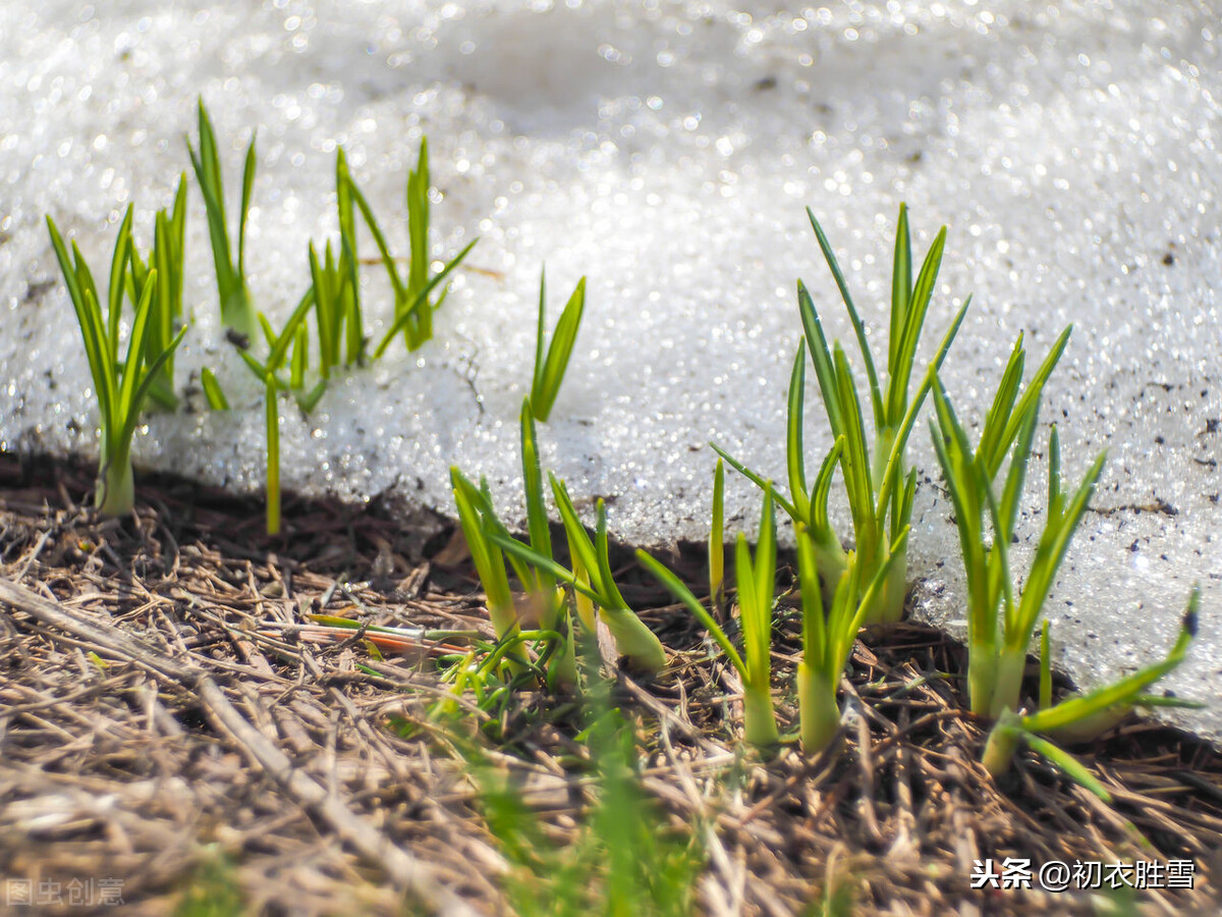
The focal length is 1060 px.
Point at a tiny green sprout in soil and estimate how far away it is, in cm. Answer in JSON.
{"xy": [845, 423], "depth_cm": 26.1}
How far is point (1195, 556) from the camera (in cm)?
28.1
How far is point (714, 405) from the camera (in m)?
0.331
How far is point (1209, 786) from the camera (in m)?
0.244
